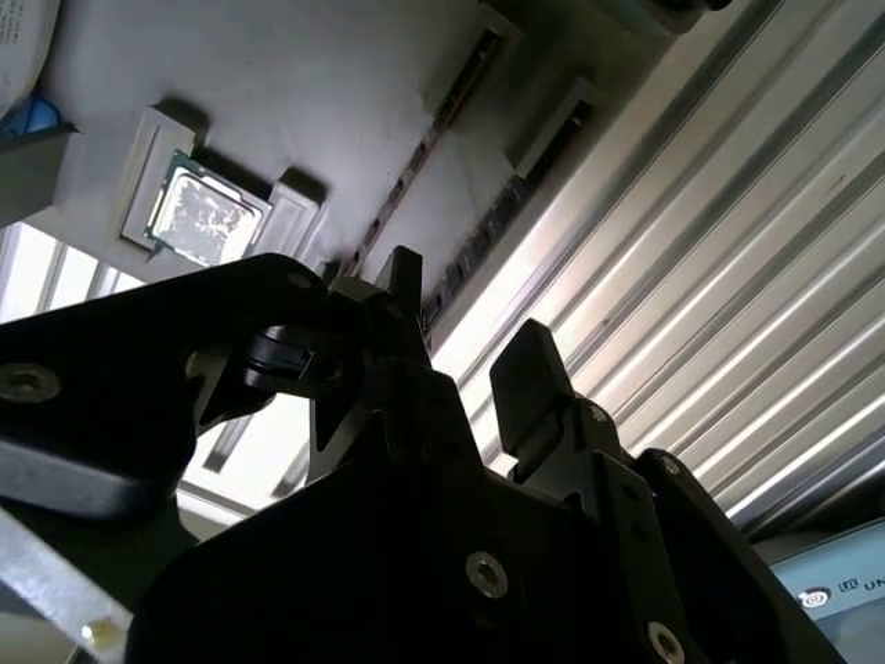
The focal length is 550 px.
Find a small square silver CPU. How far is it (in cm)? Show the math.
Location: (208, 220)
Opposite edges: (160, 192), (253, 244)
Size in the image = √((253 - 160)² + (244 - 192)²) = 107 px
True size ≈ 3.7 cm
Depth = focal length · true size / size in the image = 550 · 3.7 / 107 = 19.0 cm
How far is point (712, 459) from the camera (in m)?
0.285
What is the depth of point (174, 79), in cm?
18.6
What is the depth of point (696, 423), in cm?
27.2
